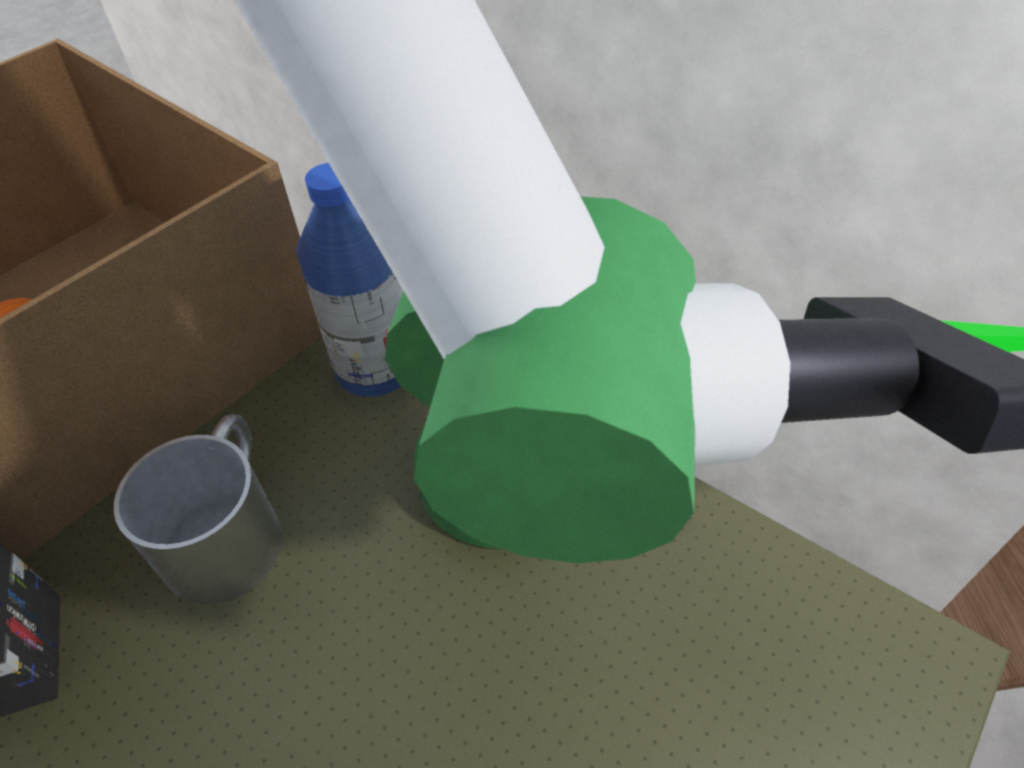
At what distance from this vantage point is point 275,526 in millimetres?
527

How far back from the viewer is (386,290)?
551mm

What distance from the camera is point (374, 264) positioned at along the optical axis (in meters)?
0.528

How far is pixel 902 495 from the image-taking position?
73.0 cm

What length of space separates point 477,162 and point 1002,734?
1.470 metres

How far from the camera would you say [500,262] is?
0.789 feet

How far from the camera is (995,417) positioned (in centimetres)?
28.6

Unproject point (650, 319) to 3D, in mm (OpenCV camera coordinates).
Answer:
(45, -21, 249)

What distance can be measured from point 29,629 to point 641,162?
1.851 feet

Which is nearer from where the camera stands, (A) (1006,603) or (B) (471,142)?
(B) (471,142)

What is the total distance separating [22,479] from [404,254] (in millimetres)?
395

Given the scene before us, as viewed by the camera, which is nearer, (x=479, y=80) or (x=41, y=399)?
(x=479, y=80)

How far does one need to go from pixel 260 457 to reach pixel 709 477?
0.529 meters

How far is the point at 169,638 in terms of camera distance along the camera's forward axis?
0.497m

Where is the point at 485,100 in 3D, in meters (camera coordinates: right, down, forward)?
(-0.008, -0.088, 0.238)

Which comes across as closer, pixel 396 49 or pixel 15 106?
pixel 396 49

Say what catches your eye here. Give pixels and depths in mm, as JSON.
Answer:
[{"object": "mug", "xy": [192, 505], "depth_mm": 549}]

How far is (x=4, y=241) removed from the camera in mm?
712
